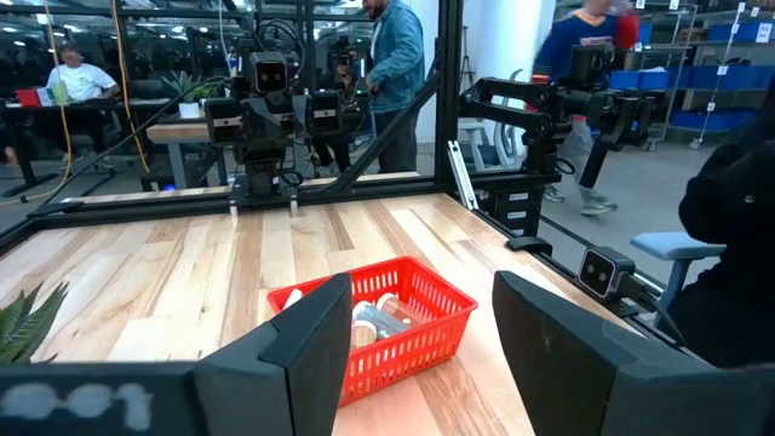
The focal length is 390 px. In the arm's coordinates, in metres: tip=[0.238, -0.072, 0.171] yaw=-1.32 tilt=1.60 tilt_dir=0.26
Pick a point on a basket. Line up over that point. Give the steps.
Basket: pixel (386, 317)
Spot straight below the gripper: below the image
Error right in the image: about -0.015 m
Error up in the image: about 0.219 m
Image right, in the arm's axes = (cos(yaw), sin(yaw)) = (cos(-1.32), sin(-1.32)) = (0.248, -0.969)
Image up, in the arm's axes = (-sin(yaw), cos(yaw)) = (0.969, 0.248)
Move = error right * image right + error up * image up = -0.015 * (0.248, -0.969) + 0.219 * (0.969, 0.248) = (0.208, 0.069) m
Goal = tip + move = (0.238, -0.072) + (0.208, 0.069) = (0.446, -0.003) m
Length of the move = sqrt(0.208^2 + 0.069^2) = 0.219 m
Lined up already (within 0.02 m)? 0.219 >= 0.02, so no
